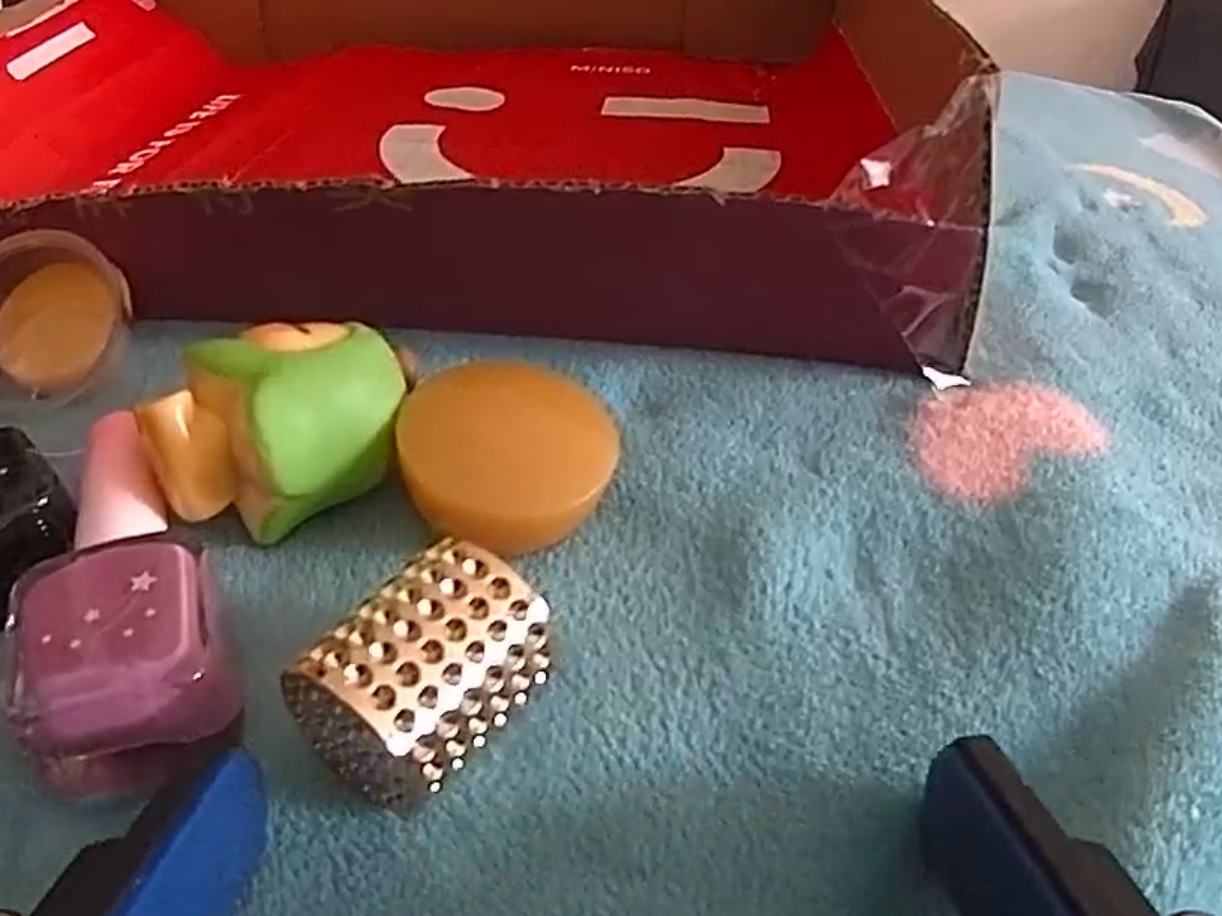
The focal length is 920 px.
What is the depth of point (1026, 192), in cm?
29.1
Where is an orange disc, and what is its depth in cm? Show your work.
Position in the image: (509, 455)
Endpoints: (396, 418), (607, 491)
Apparent size = √((607 - 396)² + (491 - 418)²) = 223 px
Real size ≈ 3.7 cm
Distance = focal length · real size / apparent size = 920 · 3.7 / 223 = 15.3 cm
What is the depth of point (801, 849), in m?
0.11
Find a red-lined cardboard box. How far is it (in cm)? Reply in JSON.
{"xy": [441, 252], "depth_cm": 18.4}
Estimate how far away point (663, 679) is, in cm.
13.3
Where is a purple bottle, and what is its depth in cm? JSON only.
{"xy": [119, 664], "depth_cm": 11.1}
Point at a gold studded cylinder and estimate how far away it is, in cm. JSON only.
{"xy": [426, 672], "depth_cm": 10.8}
